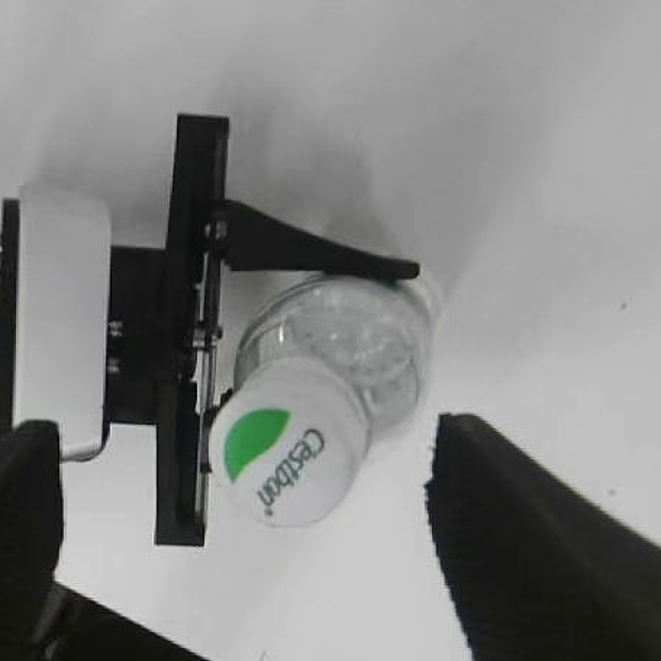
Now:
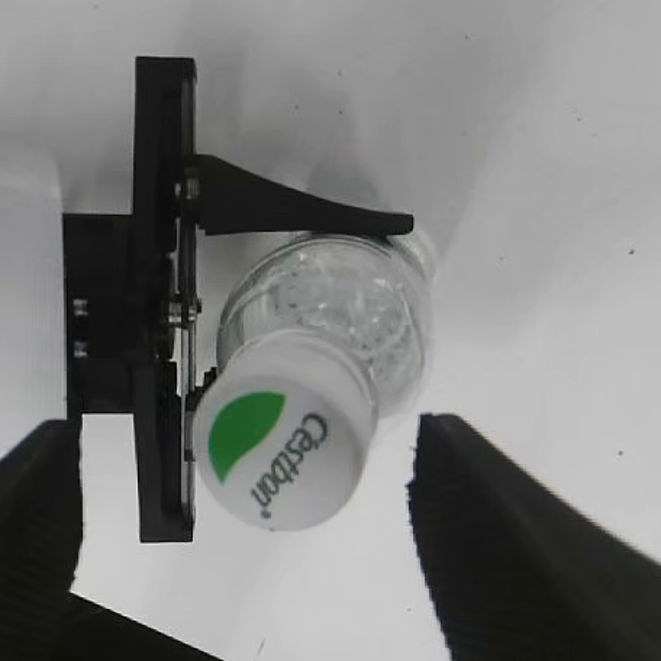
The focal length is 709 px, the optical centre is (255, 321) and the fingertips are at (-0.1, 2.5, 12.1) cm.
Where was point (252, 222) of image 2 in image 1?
[273, 261]
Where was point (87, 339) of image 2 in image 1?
[120, 357]
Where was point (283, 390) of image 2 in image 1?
[289, 408]
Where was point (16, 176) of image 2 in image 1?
[73, 214]
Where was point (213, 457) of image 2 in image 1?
[227, 461]
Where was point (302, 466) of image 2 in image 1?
[301, 472]
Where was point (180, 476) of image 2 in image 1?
[195, 486]
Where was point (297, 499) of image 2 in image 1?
[297, 500]
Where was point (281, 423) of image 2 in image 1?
[285, 435]
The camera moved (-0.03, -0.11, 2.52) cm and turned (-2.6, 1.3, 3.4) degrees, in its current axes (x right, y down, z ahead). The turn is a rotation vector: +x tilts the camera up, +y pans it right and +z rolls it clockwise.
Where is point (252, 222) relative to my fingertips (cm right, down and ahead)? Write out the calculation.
In image 1: (273, 261)
Lens distortion: small
Without the rotation = (273, 261) rotated by (2.6, -1.3, -3.4) degrees = (252, 228)
Parallax in y = 228 - 222 = 6 px, too small to triangulate
Depth by eye ≈ 22.3 cm
Right of the camera = (x - centre x) × depth / focal length = (252 - 255) × 22.3 / 709 = -0.1 cm
Down from the camera = (y - centre y) × depth / focal length = (222 - 321) × 22.3 / 709 = -3.1 cm
From the fingertips = (right, down, depth) - fingertips = (-0.1, -3.1, 22.3) - (-0.1, 2.5, 12.1) = (0.0, -5.6, 10.2) cm
Would the fingertips close on that exact spot? no
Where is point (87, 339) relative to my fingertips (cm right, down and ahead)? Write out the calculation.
In image 1: (120, 357)
Lens distortion: small
Without the rotation = (120, 357) rotated by (2.6, -1.3, -3.4) degrees = (105, 333)
Parallax in x = 105 - 87 = 18 px
Pixels from centre = 105 - 255 = -150 px
Depth = (focal length × move right - pixels from centre × move ahead) / parallax = (709 × (-0.03) - (-150) × 2.52) / 18 = (-21.27 - (-378)) / 18 = 356.73 / 18 = 19.8 cm
Right of the camera = (x - centre x) × depth / focal length = (87 - 255) × 19.8 / 709 = -4.7 cm
Down from the camera = (y - centre y) × depth / focal length = (339 - 321) × 19.8 / 709 = 0.5 cm
From the fingertips = (right, down, depth) - fingertips = (-4.7, 0.5, 19.8) - (-0.1, 2.5, 12.1) = (-4.6, -2.0, 7.7) cm
Would the fingertips close on that exact spot? no
